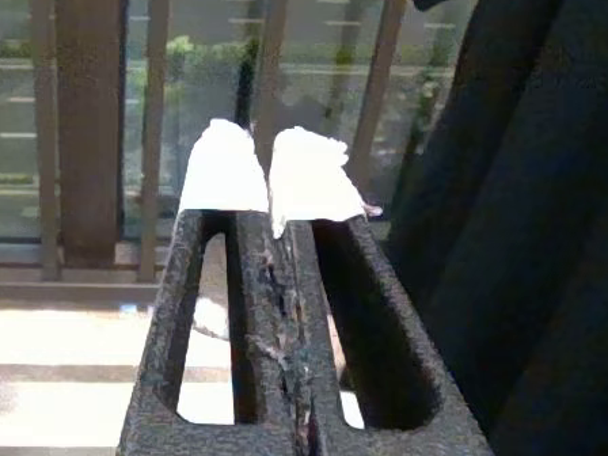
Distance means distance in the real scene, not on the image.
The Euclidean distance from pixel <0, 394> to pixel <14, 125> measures 14.5 in.
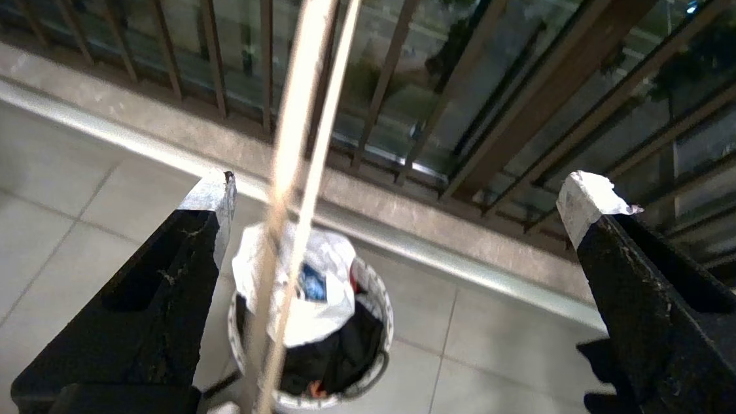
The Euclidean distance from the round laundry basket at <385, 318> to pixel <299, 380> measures 9.0 in.
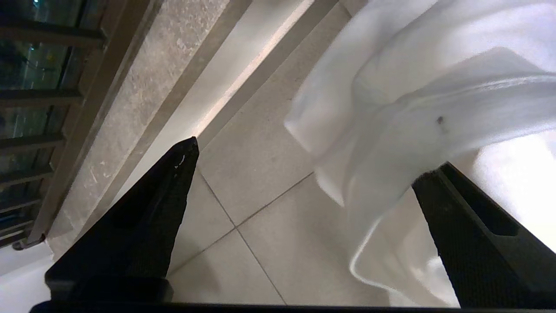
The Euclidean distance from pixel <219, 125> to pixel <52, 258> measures 26.3 in.
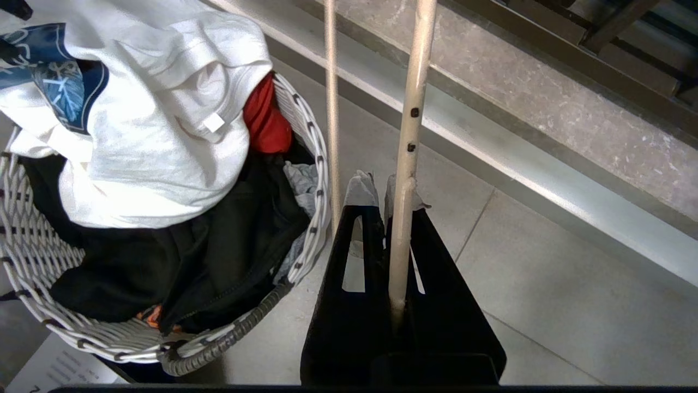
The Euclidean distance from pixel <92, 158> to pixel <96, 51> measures 3.0 in.
